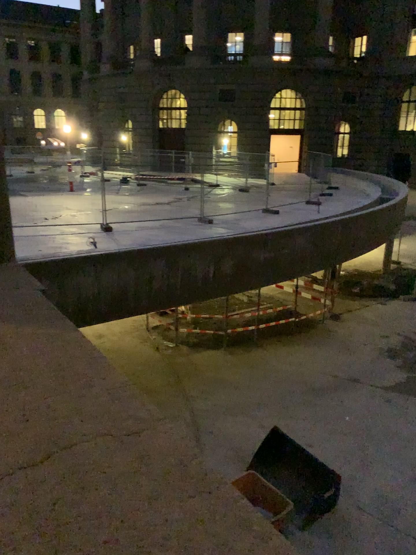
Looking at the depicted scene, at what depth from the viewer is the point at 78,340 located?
1.14 meters

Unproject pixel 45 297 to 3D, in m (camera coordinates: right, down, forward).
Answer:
(-0.51, 0.08, 1.46)

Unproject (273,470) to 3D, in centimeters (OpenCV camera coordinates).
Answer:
(10, 30, 70)

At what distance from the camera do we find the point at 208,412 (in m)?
0.91

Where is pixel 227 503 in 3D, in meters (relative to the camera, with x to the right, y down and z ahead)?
(0.03, 0.32, 0.64)

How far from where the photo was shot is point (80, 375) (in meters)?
0.96

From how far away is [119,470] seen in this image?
0.69 m

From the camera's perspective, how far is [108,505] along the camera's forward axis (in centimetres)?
62

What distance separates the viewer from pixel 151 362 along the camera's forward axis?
3.66ft

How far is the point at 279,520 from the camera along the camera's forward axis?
632 mm

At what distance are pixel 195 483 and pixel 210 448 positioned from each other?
0.32 ft

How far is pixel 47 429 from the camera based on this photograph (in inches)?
30.9

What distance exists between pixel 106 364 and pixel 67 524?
1.49 feet

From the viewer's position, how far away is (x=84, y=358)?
1.05 m
